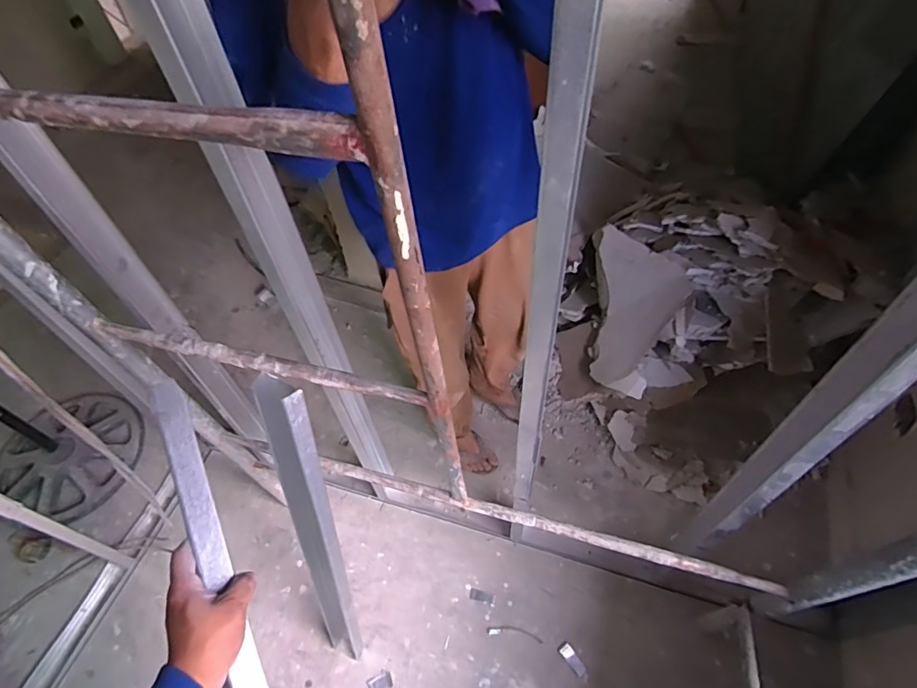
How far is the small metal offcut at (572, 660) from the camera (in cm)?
127.4
